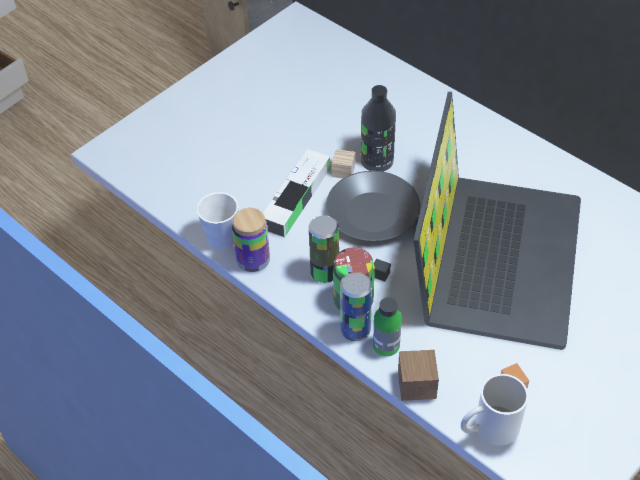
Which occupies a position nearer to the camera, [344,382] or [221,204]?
[221,204]

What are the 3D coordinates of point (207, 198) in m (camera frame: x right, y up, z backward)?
(-0.207, 0.076, -1.885)

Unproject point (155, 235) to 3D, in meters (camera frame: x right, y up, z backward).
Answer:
(-0.466, 0.013, -2.899)

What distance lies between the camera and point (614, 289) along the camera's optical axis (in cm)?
183.8

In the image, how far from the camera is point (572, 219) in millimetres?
1931

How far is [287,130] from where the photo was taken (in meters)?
2.119

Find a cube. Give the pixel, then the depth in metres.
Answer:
(343, 163), 1.999 metres

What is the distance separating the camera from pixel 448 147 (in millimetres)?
1850

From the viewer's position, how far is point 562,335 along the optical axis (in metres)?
1.762

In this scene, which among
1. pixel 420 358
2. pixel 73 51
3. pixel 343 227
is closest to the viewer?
pixel 420 358

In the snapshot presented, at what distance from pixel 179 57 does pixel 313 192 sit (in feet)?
5.101

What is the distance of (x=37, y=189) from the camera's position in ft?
9.918

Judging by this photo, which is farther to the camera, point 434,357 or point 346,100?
point 346,100

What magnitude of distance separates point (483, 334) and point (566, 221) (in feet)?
1.016

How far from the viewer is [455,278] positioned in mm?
1845

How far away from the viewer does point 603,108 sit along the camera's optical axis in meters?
1.922

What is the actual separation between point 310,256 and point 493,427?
449 mm

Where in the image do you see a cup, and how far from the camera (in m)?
(215,214), 1.918 m

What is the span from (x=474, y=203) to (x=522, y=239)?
0.122m
